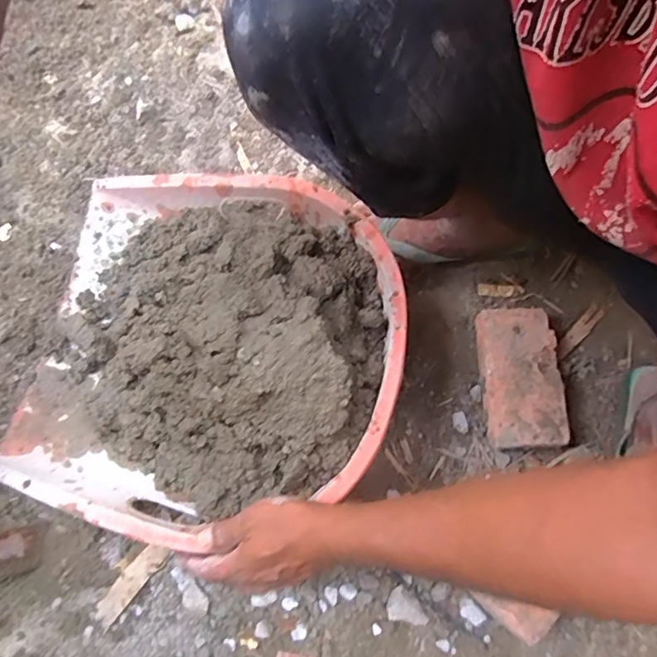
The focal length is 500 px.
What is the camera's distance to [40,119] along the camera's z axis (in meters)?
0.679

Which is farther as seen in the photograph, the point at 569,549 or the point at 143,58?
the point at 143,58

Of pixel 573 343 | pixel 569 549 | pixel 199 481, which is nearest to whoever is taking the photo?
pixel 569 549

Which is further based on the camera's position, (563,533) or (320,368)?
(320,368)

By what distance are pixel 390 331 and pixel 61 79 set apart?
1.916ft

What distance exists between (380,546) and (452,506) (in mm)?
66

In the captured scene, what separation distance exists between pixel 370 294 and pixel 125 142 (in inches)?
16.36

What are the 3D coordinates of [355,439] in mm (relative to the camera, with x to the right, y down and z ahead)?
(26, 112, 498)

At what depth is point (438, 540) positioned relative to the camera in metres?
0.328

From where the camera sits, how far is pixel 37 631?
517 millimetres

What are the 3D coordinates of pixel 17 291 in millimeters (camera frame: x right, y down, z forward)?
(-396, -47, 613)

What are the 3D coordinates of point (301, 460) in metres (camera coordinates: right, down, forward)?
(-0.027, 0.128, 0.474)

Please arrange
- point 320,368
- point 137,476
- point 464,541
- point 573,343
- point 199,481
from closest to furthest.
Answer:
1. point 464,541
2. point 320,368
3. point 199,481
4. point 137,476
5. point 573,343

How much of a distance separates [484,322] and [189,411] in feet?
1.184

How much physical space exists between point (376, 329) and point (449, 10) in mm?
311

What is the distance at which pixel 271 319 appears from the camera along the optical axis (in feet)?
1.500

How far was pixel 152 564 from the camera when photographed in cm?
54.5

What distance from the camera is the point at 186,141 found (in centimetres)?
68.5

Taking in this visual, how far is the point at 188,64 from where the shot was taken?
0.715m

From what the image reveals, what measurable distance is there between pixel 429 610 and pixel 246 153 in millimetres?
623

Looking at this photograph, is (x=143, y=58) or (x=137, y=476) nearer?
(x=137, y=476)

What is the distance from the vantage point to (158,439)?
0.543 metres

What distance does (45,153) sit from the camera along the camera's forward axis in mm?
668
